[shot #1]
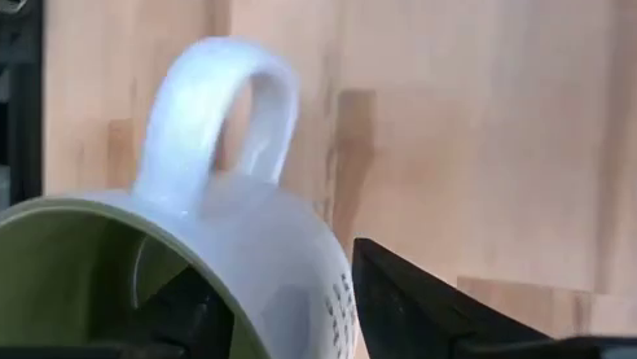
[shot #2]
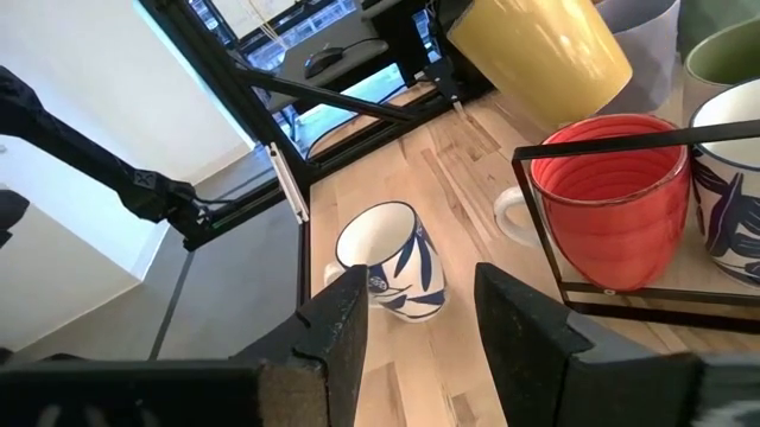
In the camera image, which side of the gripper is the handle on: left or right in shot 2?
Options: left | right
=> right
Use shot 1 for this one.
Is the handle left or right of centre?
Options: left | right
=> left
